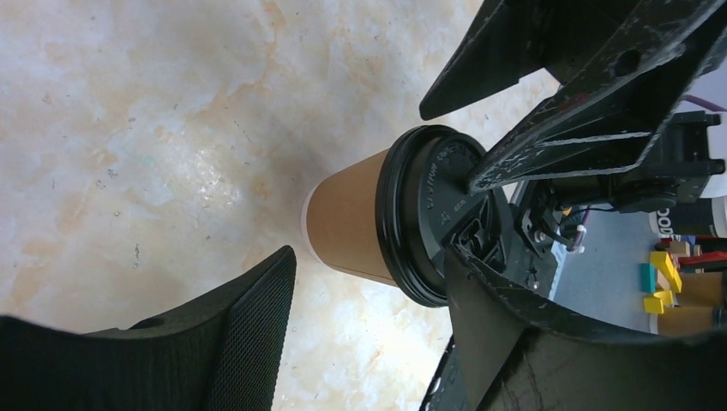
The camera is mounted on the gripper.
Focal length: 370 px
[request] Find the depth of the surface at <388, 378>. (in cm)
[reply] 27.2 cm.
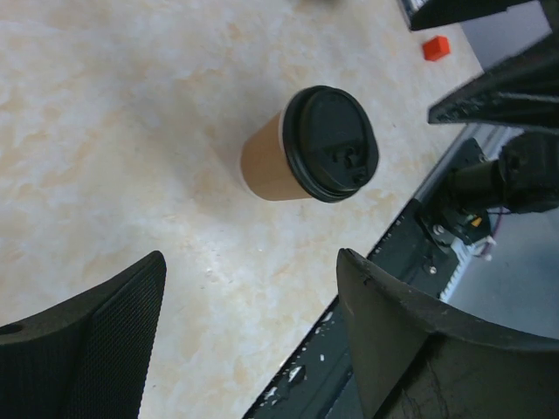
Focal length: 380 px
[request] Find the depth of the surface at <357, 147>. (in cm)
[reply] 29.9 cm.
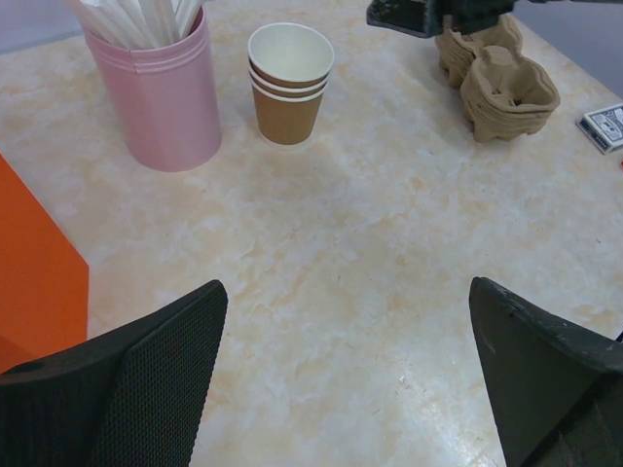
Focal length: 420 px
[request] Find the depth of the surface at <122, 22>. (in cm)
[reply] 33.0 cm.
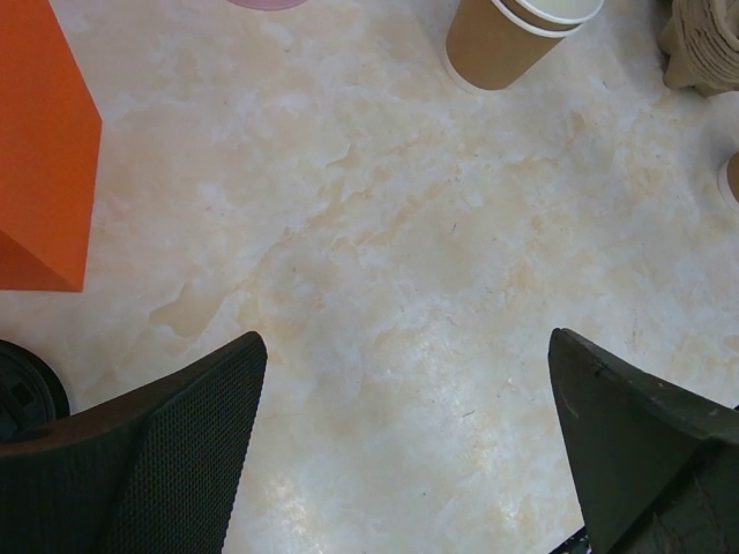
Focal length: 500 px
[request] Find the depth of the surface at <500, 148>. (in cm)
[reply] 39.5 cm.
